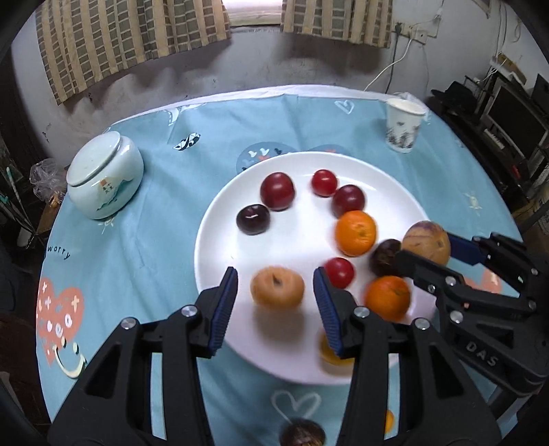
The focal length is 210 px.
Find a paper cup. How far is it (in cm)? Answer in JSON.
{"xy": [405, 115], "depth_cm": 25.6}
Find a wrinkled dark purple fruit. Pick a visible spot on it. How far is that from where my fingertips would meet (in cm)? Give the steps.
Where the fingertips would meet: pixel (274, 272), depth ~ 13.1 cm
Wrinkled dark purple fruit: pixel (252, 219), depth ~ 20.5 cm
Forward = object depth - fingertip depth = 20.5 - 13.1 = 7.4 cm
Right of the fingertips ~ -2.1 cm
Down from the fingertips ~ -3.3 cm
Total distance = sqrt(forward**2 + right**2 + down**2) = sqrt(7.4**2 + (-2.1)**2 + (-3.3)**2) = 8.4 cm
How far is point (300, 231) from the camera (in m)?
0.229
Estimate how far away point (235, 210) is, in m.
0.228
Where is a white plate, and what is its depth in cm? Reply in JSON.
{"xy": [281, 344], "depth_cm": 15.9}
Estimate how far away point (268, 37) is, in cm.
62.1
